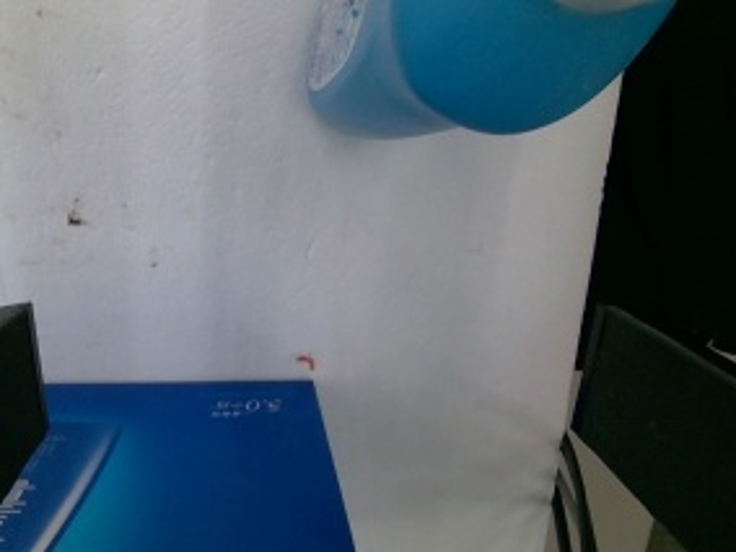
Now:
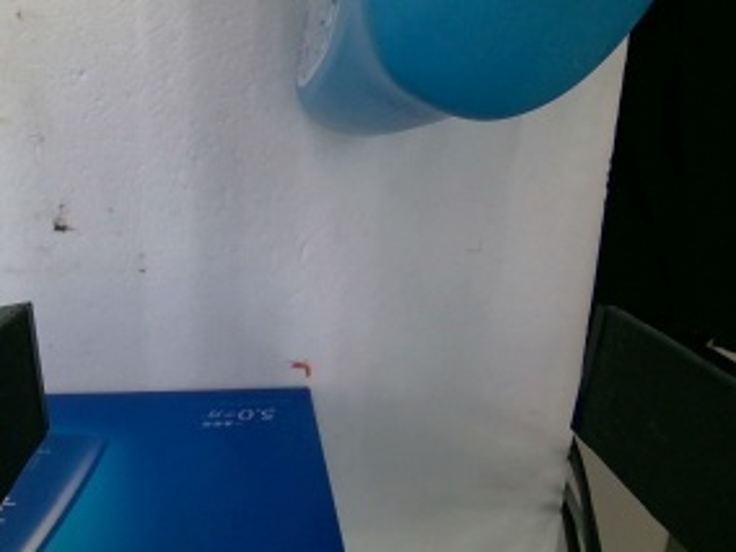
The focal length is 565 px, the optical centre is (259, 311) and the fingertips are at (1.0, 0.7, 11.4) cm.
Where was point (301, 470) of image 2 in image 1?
[309, 459]
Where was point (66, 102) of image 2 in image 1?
[82, 99]
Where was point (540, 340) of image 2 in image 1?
[535, 338]
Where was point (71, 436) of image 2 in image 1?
[85, 425]
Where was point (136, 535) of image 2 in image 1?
[152, 518]
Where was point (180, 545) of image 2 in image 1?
[194, 528]
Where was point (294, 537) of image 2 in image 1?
[304, 522]
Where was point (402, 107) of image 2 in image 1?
[419, 117]
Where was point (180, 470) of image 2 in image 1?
[191, 458]
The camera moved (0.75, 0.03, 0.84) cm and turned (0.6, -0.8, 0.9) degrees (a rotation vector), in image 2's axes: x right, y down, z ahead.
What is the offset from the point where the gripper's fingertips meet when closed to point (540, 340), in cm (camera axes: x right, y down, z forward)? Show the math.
Same point in image 1: (535, 338)
Lens distortion: small
With the camera's turn undone = (535, 338) rotated by (-0.6, 0.8, -0.9) degrees = (545, 340)
Shift in x = 545 - 540 = 5 px, too small to triangulate
Estimated depth: about 28.6 cm
Right of the camera = (x - centre x) * depth / focal length = (540 - 259) * 28.6 / 565 = 14.2 cm
Down from the camera = (y - centre y) * depth / focal length = (340 - 311) * 28.6 / 565 = 1.5 cm
Offset = (right, down, depth) - fingertips = (14.2, 1.5, 28.6) - (1.0, 0.7, 11.4) = (13.2, 0.8, 17.2) cm
Would the fingertips close on that exact spot? no
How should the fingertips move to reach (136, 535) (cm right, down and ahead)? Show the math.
Same point in image 1: (152, 518)
Lens distortion: small
With the camera's turn undone = (152, 518) rotated by (-0.6, 0.8, -0.9) degrees = (163, 526)
Shift in x = 163 - 136 = 27 px
Pixels from centre = 163 - 259 = -96 px
Depth = (focal length * move right - pixels from centre * move ahead) / shift = (565 * 0.75 - (-96) * 0.84) / 27 = (423.75 - (-80.64)) / 27 = 504.39 / 27 = 18.7 cm
Right of the camera = (x - centre x) * depth / focal length = (136 - 259) * 18.7 / 565 = -4.1 cm
Down from the camera = (y - centre y) * depth / focal length = (535 - 311) * 18.7 / 565 = 7.4 cm
Offset = (right, down, depth) - fingertips = (-4.1, 7.4, 18.7) - (1.0, 0.7, 11.4) = (-5.1, 6.7, 7.3) cm
Would the fingertips close on that exact spot? no
